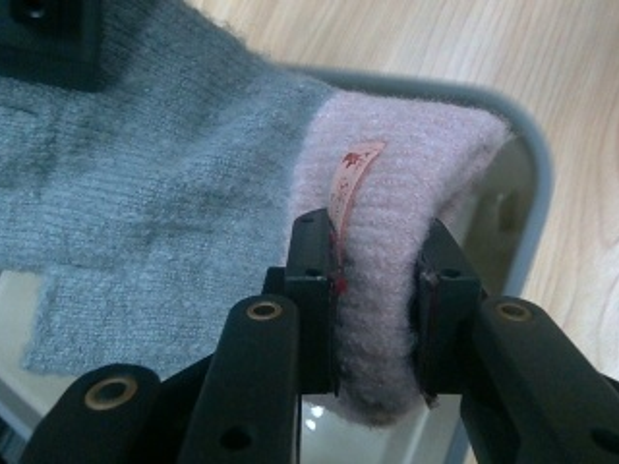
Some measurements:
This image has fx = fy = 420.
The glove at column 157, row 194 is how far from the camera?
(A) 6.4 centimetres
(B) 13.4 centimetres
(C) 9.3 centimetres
(B)

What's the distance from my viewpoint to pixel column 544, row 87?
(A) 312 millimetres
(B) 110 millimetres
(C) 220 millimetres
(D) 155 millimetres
(C)

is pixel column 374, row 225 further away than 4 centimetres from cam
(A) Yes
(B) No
(A)

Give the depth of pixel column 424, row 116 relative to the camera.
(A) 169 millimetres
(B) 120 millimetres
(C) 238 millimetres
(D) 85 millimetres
(B)

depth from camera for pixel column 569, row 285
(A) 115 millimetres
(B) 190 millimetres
(B)

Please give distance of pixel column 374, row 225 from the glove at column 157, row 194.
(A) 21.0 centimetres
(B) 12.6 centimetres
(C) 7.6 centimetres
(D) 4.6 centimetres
(C)

